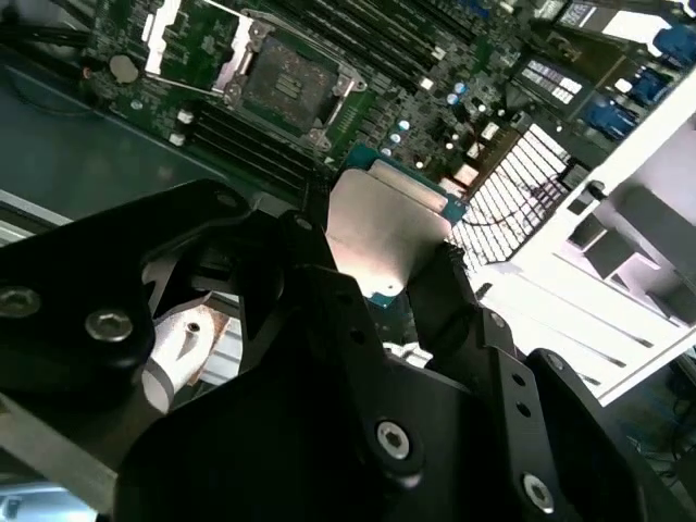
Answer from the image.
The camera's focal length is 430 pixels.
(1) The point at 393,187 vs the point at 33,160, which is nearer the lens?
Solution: The point at 393,187
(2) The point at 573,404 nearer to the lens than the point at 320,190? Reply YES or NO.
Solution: YES
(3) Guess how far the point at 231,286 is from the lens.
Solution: Approx. 0.105 m
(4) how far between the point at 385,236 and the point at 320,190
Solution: Approx. 0.029 m
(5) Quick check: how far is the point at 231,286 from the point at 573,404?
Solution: Approx. 0.085 m
